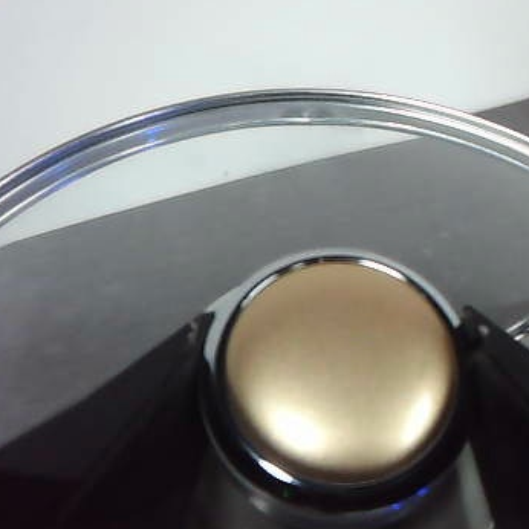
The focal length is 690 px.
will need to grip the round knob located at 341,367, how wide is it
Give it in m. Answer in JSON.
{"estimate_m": 0.034}
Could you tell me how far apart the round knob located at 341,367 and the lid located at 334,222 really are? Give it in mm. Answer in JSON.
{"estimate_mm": 671}
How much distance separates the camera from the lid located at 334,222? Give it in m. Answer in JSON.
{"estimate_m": 0.772}
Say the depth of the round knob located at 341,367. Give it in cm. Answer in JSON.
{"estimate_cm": 10.1}
